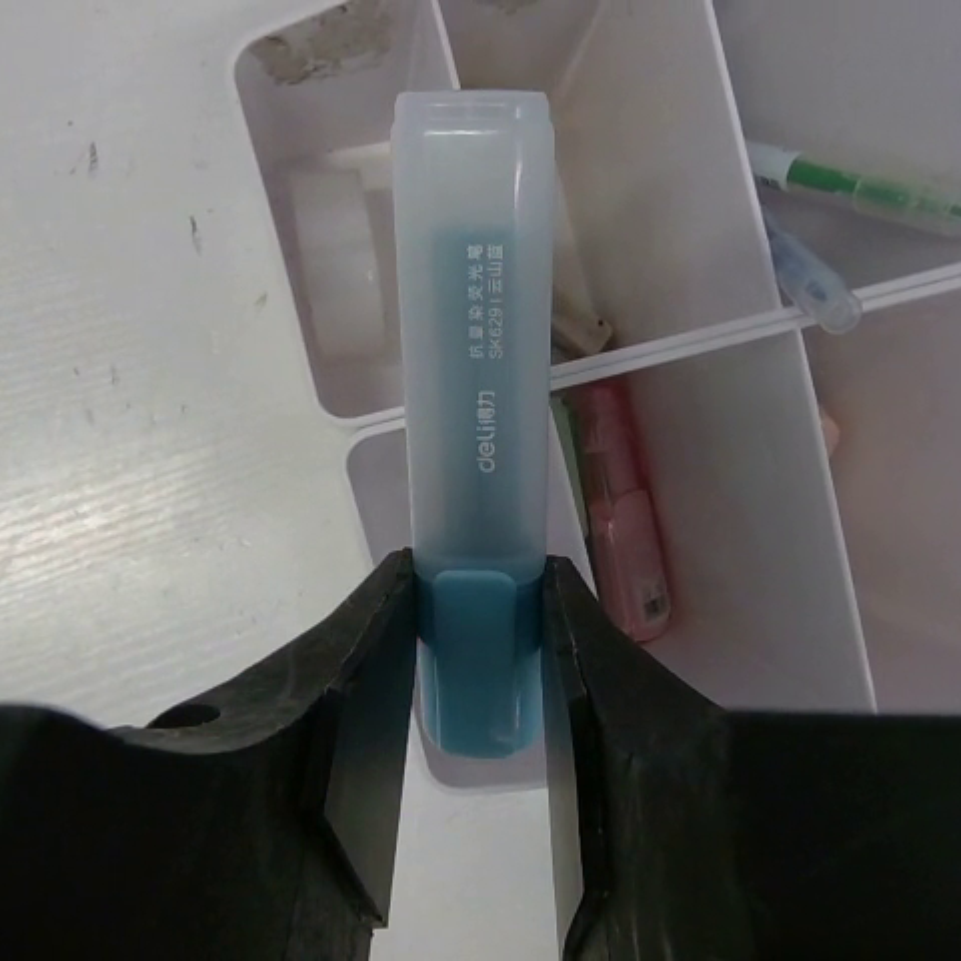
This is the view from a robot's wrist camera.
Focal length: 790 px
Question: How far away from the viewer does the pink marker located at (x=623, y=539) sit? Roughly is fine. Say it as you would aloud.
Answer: twenty-six centimetres

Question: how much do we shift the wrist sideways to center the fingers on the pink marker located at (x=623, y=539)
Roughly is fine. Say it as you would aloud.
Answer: right: four centimetres

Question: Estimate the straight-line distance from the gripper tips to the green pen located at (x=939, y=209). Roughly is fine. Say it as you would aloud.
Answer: twelve centimetres

